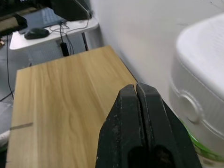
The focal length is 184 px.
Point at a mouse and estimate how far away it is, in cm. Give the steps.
Location: (37, 31)
Edge pixels: (24, 34), (49, 32)
Size in the image = √((49 − 24)² + (34 − 32)²) = 25 px
True size ≈ 11.7 cm
Depth = focal length × true size ÷ size in the image = 184 × 11.7 ÷ 25 = 86.1 cm
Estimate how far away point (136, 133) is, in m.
0.06
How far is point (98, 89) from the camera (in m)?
0.46
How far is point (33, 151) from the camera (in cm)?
34.4
